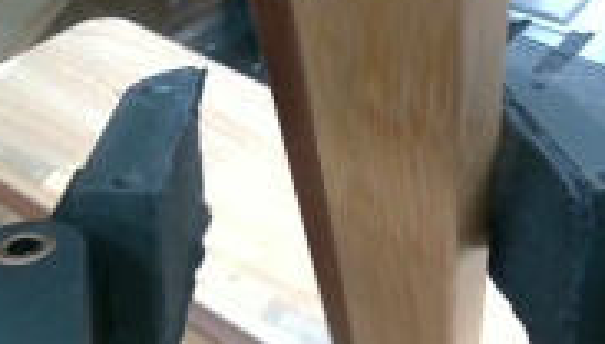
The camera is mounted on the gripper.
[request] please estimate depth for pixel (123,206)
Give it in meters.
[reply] It's roughly 0.073 meters from the lens.
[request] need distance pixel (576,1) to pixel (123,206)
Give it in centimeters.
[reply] Around 179.6 centimeters.
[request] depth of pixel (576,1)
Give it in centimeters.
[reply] Pixel (576,1) sits about 168.9 centimeters away.
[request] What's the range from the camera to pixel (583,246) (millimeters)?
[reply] Depth: 77 millimeters.
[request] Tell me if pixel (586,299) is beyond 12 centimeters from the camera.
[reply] No.
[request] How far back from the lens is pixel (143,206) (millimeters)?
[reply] Around 74 millimeters.
